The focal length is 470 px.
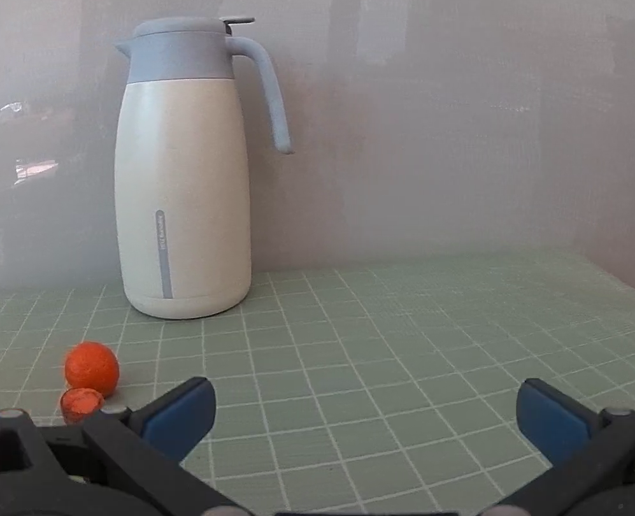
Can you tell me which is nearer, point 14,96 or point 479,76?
point 14,96

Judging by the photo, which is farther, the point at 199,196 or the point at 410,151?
the point at 410,151

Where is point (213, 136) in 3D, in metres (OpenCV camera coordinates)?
(-0.088, -0.101, 0.382)

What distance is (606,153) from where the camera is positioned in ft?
1.961

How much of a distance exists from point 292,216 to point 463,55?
28.3cm

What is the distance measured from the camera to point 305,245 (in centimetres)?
54.3

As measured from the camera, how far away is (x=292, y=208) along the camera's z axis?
0.528 meters

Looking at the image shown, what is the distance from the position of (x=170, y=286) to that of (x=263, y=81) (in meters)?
0.192

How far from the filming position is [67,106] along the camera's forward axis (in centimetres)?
44.8

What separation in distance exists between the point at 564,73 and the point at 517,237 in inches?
9.53

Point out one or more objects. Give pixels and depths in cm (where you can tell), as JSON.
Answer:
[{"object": "green grid mat", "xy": [411, 348], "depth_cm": 36.8}, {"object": "mandarin", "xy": [90, 364], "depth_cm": 28.2}, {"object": "reddish fruit", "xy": [81, 404]}]

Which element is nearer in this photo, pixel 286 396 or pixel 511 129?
pixel 286 396

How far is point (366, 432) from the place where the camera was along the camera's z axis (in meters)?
0.271

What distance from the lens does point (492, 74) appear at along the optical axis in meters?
0.530

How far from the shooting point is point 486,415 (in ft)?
0.922

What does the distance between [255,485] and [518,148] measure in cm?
51.9

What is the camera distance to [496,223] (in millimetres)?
589

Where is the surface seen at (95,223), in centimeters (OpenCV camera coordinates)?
(-25.0, -4.0, 49.0)
